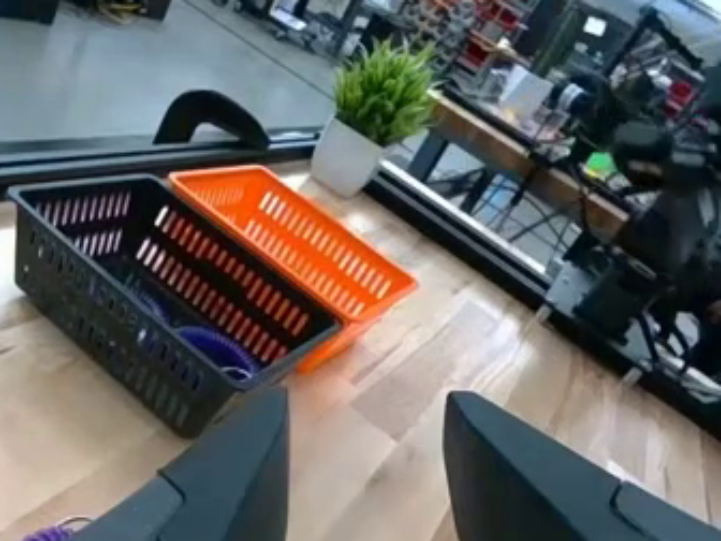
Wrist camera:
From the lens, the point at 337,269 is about 503 millimetres away.
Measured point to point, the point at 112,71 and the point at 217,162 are 2852 millimetres apart.
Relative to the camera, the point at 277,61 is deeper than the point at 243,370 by 4218 millimetres.
